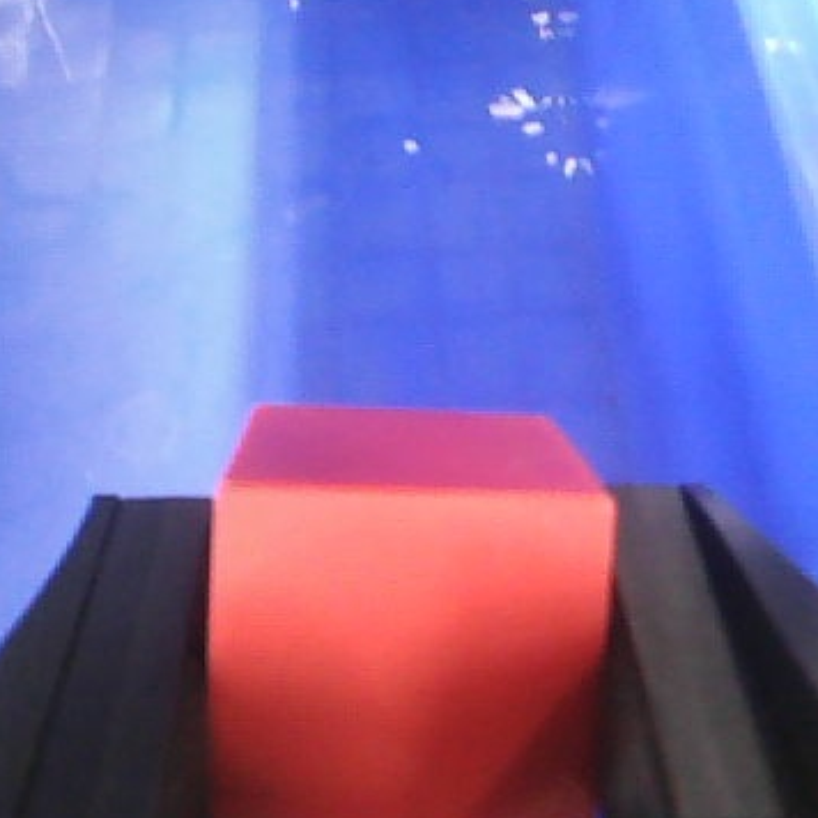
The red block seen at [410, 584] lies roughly 2.9 centimeters from the fingertips.
